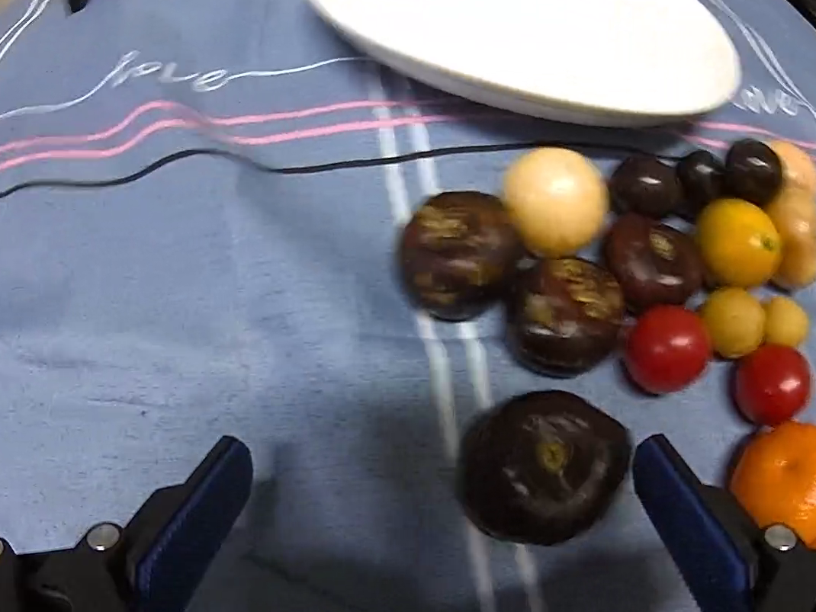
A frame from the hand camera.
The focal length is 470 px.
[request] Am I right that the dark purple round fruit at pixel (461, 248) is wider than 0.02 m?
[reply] Yes
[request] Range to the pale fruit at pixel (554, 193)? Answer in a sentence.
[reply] As far as I can tell, the pale fruit at pixel (554, 193) is 0.150 m from the camera.
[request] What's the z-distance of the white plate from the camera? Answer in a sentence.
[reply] From the lens, the white plate is about 0.239 m away.
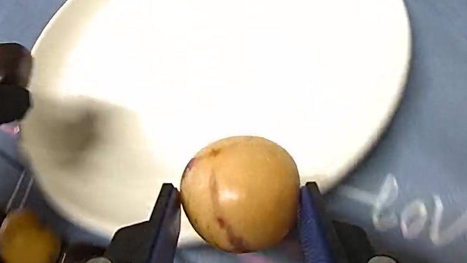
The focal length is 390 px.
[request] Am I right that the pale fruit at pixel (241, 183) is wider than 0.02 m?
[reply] Yes
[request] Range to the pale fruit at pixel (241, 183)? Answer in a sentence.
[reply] As far as I can tell, the pale fruit at pixel (241, 183) is 0.110 m from the camera.
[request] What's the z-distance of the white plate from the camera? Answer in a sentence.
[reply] From the lens, the white plate is about 0.256 m away.
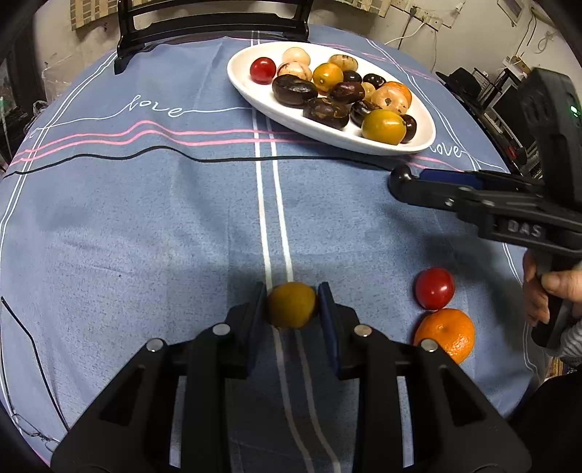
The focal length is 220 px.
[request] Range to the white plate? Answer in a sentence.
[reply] As far as I can tell, the white plate is 0.211 m from the camera.
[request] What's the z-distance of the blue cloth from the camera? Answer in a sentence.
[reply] From the lens, the blue cloth is about 0.113 m away.
